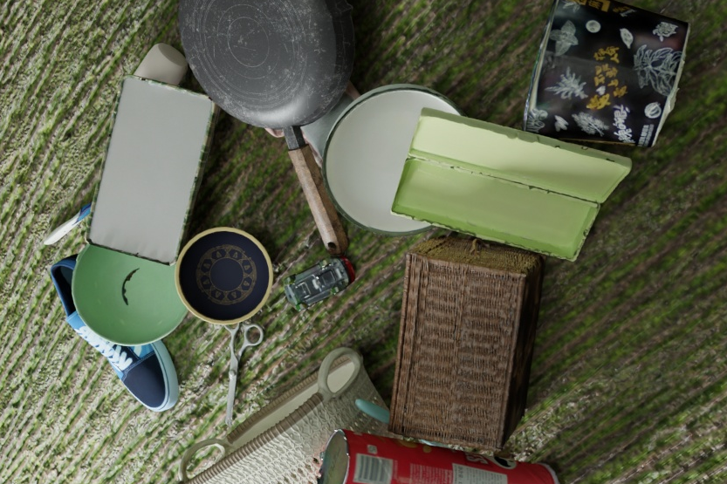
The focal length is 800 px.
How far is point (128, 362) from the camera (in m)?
1.003
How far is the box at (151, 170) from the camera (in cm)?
93.1
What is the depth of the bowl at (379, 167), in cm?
79.7
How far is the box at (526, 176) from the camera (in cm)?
73.2
